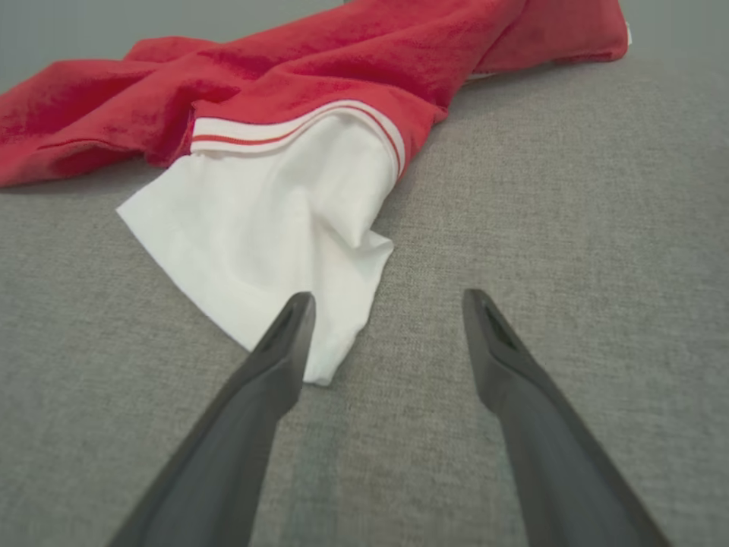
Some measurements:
**Question:** Compute the norm of the vector from the point at (341, 281) to the point at (354, 453). Measure in m. A rough figure will do.
**Answer:** Around 0.06 meters.

**Question:** how far away is the point at (36, 441) from the camera in this shot
Measure in m. A rough figure will do.
**Answer:** Estimated at 0.12 meters.

**Question:** What's the length of the vector from the point at (36, 441) to the point at (498, 155), in m? A rough figure will do.
**Answer:** Around 0.21 meters.

**Question:** depth of the point at (345, 171)
Measure in m. A rough figure will do.
**Answer:** Roughly 0.15 meters.

